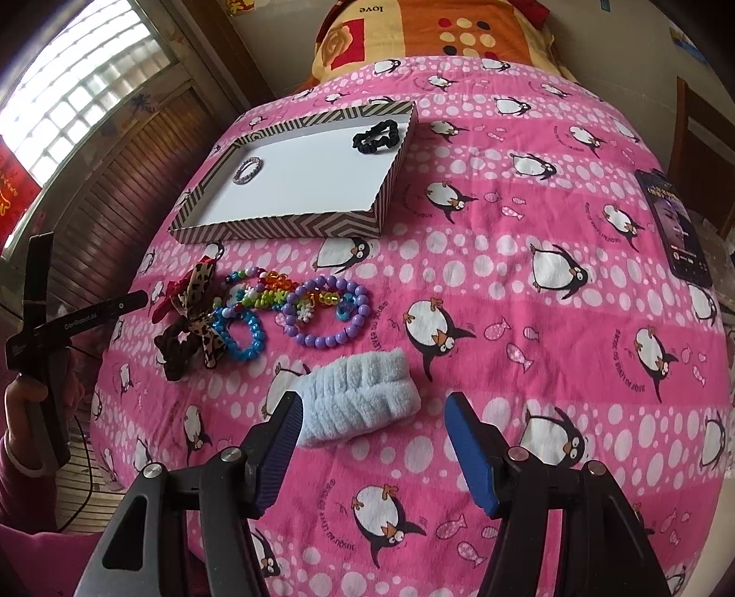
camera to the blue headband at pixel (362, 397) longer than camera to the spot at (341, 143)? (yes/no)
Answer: No.
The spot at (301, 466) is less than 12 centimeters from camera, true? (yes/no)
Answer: No.
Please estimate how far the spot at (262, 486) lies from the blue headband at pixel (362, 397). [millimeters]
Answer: 96 millimeters.
